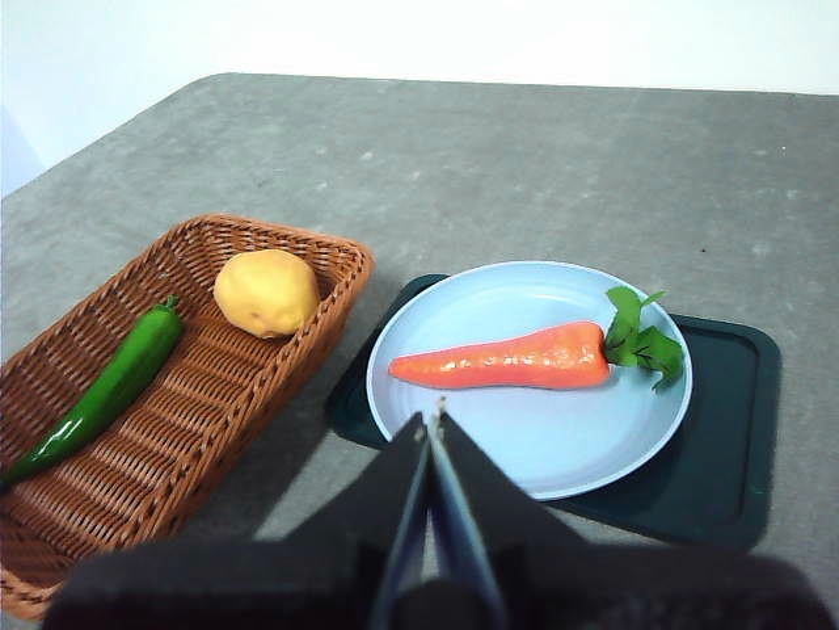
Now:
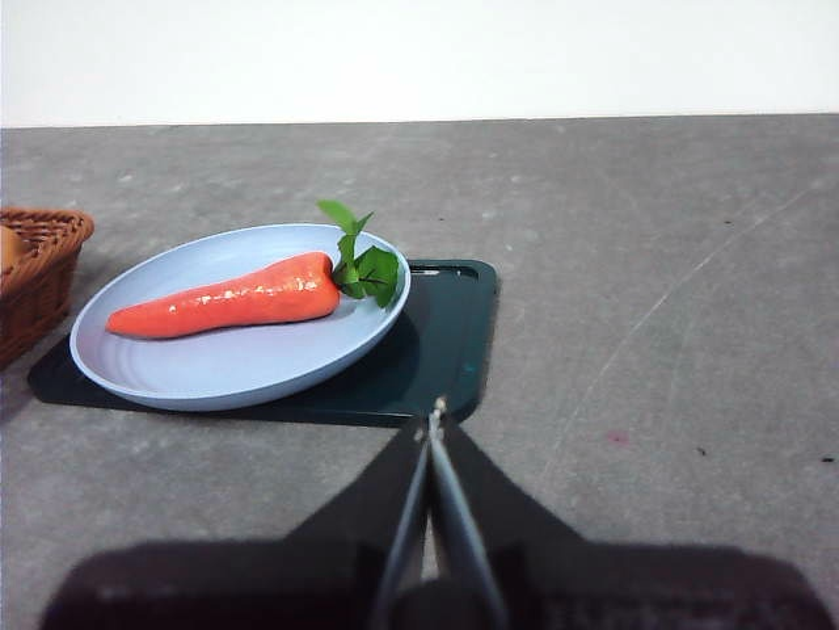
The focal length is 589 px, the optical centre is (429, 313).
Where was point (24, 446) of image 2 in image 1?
[333, 485]
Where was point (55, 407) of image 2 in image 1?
[350, 445]
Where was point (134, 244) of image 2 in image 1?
[388, 249]
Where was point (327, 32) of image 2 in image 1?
out of view
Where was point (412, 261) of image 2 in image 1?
[679, 319]
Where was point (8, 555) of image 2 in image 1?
hidden
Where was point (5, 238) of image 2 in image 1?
[302, 274]
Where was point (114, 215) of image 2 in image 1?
[364, 207]
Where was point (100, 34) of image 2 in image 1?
out of view
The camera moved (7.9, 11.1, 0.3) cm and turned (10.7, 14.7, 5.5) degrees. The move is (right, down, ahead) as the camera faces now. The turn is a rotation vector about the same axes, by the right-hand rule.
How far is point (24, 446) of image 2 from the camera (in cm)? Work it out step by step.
Same point in image 1: (333, 485)
Lens distortion: small
With the camera's turn undone = (333, 485) rotated by (-10.7, -14.7, -5.5) degrees = (178, 651)
Parallax in y = 651 - 446 = 205 px
Pixels from centre = 651 - 313 = 338 px
Depth = (focal length × move down - pixels from centre × move ahead) / parallax = (589 × 11.1 - 338 × 0.3) / 205 = (6537.9 - 101.4) / 205 = 6436.5 / 205 = 31.4 cm
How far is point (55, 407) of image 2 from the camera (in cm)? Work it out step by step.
Same point in image 1: (350, 445)
Lens distortion: small
With the camera's turn undone = (350, 445) rotated by (-10.7, -14.7, -5.5) degrees = (197, 598)
Parallax in y = 598 - 407 = 191 px
Pixels from centre = 598 - 313 = 285 px
Depth = (focal length × move down - pixels from centre × move ahead) / parallax = (589 × 11.1 - 285 × 0.3) / 191 = (6537.9 - 85.5) / 191 = 6452.4 / 191 = 33.8 cm
